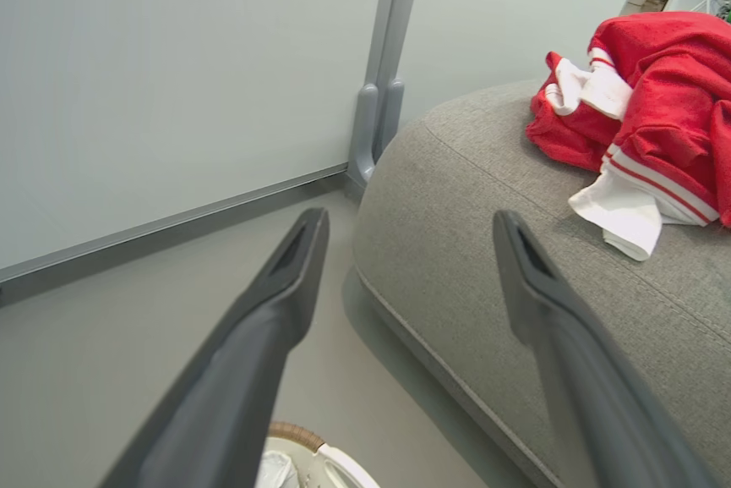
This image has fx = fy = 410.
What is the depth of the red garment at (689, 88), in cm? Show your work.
Actual span: about 14.5 cm
Endpoints: (643, 188), (721, 20)
Span in the image = sqrt((721 - 643)^2 + (188 - 20)^2) = 185 px
Distance = focal length * actual span / span in the image = 410 * 14.5 / 185 = 32.1 cm
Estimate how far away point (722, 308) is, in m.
0.291
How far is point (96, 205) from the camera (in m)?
0.495
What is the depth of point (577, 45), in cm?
120.0
